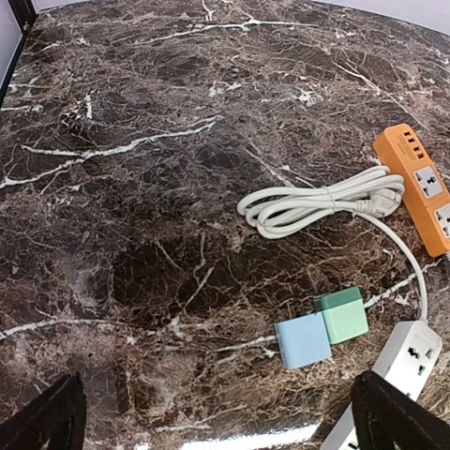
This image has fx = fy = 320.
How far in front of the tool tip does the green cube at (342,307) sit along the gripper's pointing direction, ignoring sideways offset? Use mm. The fingertips would draw level with the green cube at (342,307) after a forward move of 150 millimetres.
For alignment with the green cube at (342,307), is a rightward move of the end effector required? yes
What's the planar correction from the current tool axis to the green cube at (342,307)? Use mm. The sideways and vertical offset from the gripper's axis to the green cube at (342,307) is 109 millimetres right and 85 millimetres down.
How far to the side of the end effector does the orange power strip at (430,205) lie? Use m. I need to move sideways to line up with the orange power strip at (430,205), and the move is 0.234 metres right.
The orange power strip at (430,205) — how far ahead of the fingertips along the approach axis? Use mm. Depth-wise, along the approach, the orange power strip at (430,205) lies in front of the fingers by 222 millimetres.
